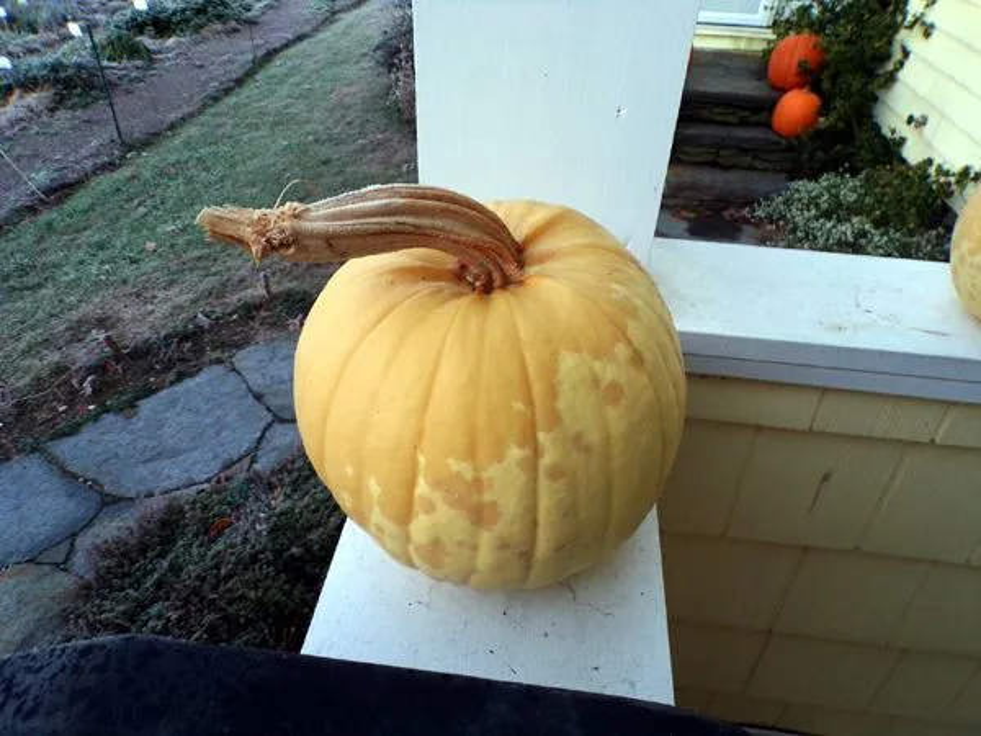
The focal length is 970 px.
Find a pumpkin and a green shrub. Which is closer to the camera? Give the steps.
Pumpkin: at (476, 378), depth ≈ 51.3 cm
Green shrub: at (219, 565), depth ≈ 114.9 cm
Comparison: 51.3 < 114.9
Closer to the camera: pumpkin
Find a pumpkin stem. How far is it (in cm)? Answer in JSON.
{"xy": [376, 231], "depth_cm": 48.9}
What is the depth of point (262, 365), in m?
1.503
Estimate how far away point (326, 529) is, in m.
1.206
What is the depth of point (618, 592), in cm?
61.4
